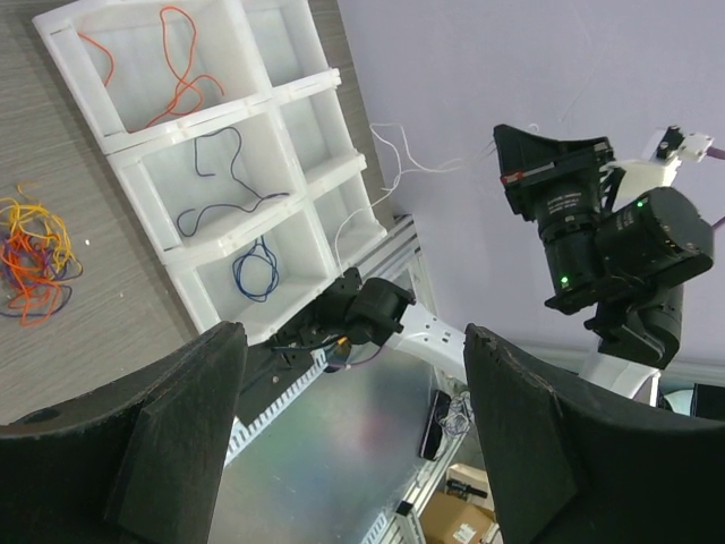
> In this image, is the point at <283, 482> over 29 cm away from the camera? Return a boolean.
true
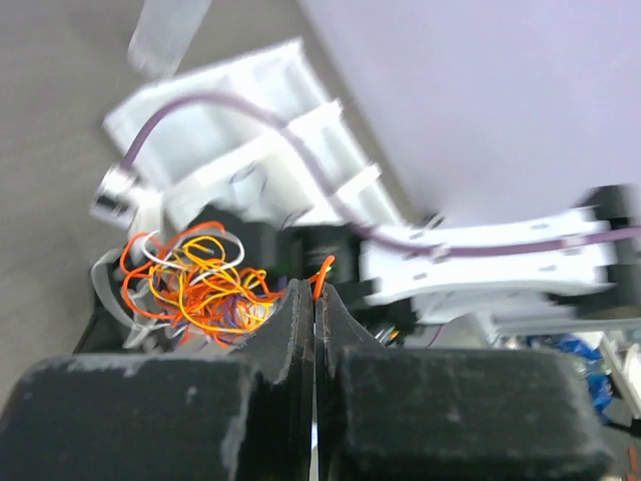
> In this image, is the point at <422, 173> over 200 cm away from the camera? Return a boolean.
false
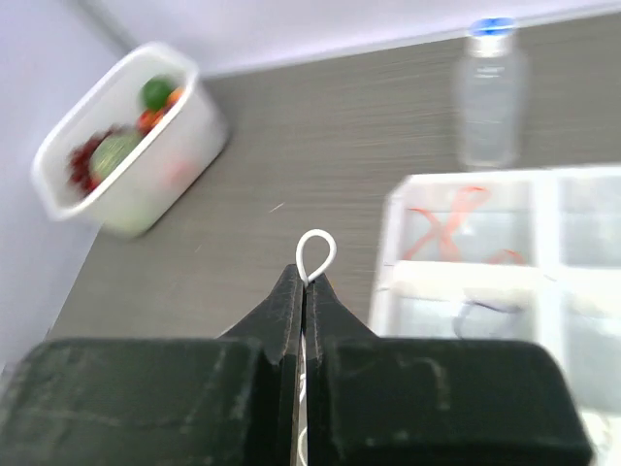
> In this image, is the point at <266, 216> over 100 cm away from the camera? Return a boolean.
false
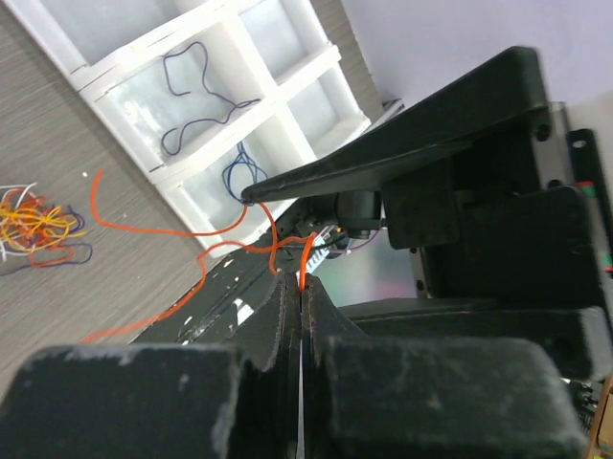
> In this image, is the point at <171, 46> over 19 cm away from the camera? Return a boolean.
true
